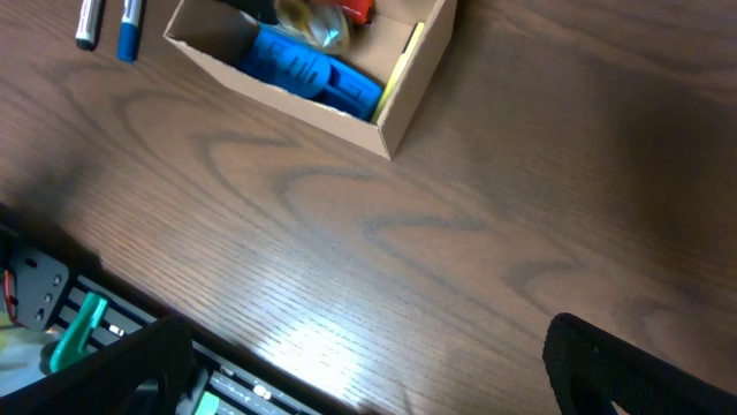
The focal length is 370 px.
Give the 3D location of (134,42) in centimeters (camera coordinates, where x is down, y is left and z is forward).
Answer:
(-17.7, 24.9, 39.9)

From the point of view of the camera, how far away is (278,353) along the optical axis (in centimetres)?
34.9

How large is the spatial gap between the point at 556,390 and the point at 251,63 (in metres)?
0.363

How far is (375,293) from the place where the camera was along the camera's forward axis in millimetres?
342

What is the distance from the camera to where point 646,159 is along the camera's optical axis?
1.053 ft

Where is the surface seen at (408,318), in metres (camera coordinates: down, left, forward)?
(0.101, -0.039, 0.335)

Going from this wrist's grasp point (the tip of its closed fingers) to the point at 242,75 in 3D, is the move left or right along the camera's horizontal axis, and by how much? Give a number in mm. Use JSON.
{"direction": "left", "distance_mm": 95}

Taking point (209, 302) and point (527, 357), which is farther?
point (209, 302)

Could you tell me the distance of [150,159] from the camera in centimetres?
39.0

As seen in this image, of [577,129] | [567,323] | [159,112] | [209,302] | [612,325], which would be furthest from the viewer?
[159,112]

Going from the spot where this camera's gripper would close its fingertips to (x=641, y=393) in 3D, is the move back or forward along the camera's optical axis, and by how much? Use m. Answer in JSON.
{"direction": "back", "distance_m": 0.033}

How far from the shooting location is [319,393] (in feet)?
1.113

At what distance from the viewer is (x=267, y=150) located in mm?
372

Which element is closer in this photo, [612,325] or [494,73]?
[612,325]

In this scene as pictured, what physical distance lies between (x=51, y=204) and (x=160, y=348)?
0.437m

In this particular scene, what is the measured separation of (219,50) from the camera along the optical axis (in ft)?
1.147

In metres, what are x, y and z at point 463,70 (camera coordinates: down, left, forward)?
(-0.128, -0.093, 0.353)

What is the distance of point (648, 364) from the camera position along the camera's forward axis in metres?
0.066

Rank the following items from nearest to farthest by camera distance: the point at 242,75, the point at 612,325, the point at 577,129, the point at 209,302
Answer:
the point at 242,75 < the point at 612,325 < the point at 577,129 < the point at 209,302

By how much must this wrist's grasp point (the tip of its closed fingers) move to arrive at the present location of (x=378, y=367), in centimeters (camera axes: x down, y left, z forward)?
(11.0, -1.2, 24.0)

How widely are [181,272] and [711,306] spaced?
471 millimetres

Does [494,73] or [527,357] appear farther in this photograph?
[494,73]

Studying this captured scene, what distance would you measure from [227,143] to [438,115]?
21.2cm

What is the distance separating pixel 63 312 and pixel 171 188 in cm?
15.7

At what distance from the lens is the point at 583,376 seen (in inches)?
3.04

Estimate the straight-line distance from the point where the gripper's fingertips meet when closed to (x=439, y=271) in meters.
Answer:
0.251

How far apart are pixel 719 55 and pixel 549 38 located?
139 millimetres
